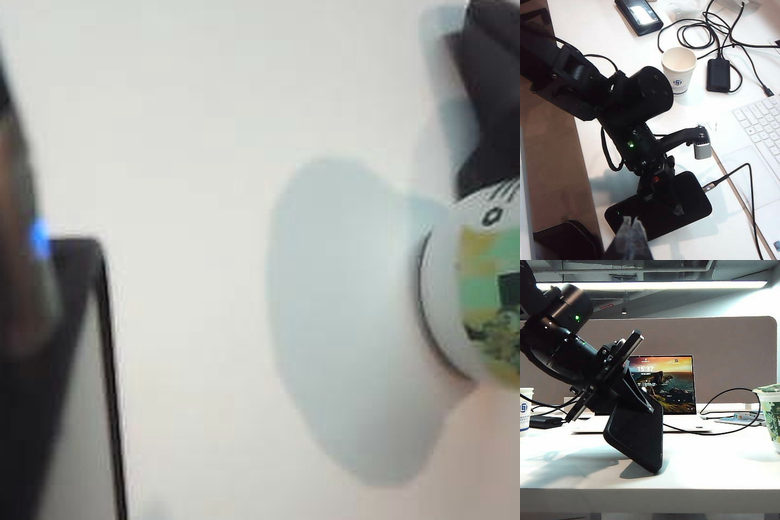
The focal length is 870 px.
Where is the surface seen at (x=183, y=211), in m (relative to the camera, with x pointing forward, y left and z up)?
(0.207, 0.018, 0.011)

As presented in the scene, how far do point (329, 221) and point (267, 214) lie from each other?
0.090ft

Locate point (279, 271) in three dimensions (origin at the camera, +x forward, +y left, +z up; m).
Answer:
(0.230, -0.005, -0.003)

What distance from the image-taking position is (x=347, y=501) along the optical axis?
0.235 metres

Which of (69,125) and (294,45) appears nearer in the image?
(69,125)

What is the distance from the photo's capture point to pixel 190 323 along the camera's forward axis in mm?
201

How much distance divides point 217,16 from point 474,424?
0.511ft

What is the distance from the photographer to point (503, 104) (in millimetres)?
315

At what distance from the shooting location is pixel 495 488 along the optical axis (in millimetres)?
297

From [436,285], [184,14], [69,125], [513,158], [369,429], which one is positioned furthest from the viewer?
[513,158]

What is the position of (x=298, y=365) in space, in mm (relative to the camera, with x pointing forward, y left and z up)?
(229, -10, -28)

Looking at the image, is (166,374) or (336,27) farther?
(336,27)

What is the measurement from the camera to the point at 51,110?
7.13 inches

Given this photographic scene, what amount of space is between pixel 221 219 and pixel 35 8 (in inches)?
2.62

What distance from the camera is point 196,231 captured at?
209mm

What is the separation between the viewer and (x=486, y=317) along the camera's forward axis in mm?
255

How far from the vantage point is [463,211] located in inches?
10.81

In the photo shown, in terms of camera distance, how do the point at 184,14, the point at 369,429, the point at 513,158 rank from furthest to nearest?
the point at 513,158
the point at 369,429
the point at 184,14

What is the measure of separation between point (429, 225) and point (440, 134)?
36 millimetres

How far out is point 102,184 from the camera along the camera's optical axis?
0.189 metres

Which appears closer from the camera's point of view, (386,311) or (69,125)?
(69,125)

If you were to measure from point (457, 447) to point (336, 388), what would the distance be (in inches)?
2.54

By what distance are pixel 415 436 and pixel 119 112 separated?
0.135m
